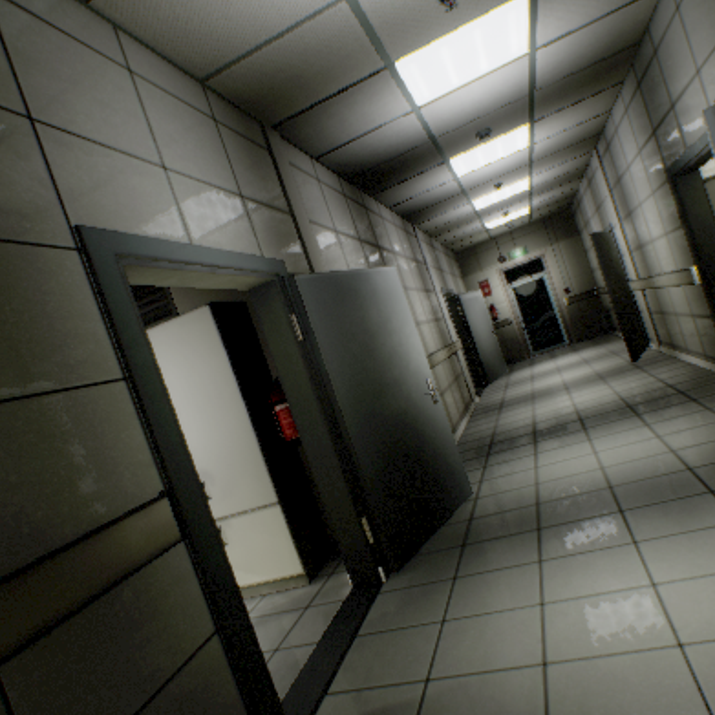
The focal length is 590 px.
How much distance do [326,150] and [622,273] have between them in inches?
262

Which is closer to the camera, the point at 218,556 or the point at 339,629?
the point at 218,556

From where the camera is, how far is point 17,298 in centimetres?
175

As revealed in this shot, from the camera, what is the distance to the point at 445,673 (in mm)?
2465

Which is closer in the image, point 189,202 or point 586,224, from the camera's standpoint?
point 189,202

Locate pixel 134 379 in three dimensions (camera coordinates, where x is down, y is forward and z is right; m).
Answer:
(0.09, 2.08, -0.81)

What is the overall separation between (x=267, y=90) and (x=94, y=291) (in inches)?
96.5

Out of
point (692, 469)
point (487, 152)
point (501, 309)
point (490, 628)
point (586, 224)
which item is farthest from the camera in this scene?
point (501, 309)

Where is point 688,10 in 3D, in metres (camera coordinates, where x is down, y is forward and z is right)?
(-2.43, 4.41, 2.33)

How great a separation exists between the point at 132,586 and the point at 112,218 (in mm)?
1418

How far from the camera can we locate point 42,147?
6.89ft

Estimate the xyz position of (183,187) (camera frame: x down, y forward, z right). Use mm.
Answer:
(-848, 2989, -885)

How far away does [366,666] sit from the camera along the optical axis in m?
2.73

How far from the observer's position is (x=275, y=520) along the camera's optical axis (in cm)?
407

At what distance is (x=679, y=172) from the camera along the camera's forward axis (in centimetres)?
574

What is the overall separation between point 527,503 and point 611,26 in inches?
154

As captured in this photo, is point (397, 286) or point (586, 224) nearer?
point (397, 286)

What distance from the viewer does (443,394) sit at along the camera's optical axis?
25.8ft

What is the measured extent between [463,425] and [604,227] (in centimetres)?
509

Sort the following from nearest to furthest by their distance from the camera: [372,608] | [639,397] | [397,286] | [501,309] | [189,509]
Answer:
[189,509] < [372,608] < [397,286] < [639,397] < [501,309]

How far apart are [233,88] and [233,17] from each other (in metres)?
0.69

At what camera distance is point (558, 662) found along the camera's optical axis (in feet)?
7.53

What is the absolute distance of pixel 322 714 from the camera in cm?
245
